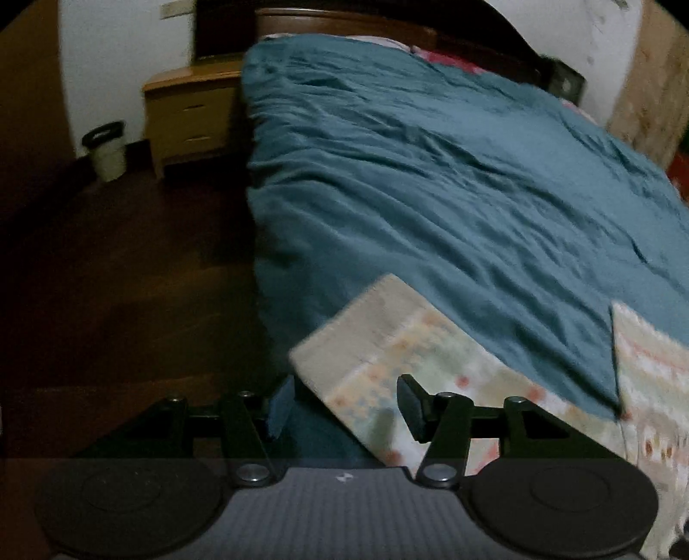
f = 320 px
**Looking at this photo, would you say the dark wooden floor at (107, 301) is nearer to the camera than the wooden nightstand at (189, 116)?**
Yes

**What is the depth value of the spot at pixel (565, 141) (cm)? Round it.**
Its depth is about 83 cm.

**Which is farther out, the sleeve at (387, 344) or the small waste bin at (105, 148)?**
The farther one is the small waste bin.

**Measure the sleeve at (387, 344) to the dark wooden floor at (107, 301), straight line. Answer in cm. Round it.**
~99 cm

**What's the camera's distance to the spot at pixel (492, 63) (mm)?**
Roughly 1354 mm.

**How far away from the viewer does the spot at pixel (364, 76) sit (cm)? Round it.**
The depth is 89 cm.

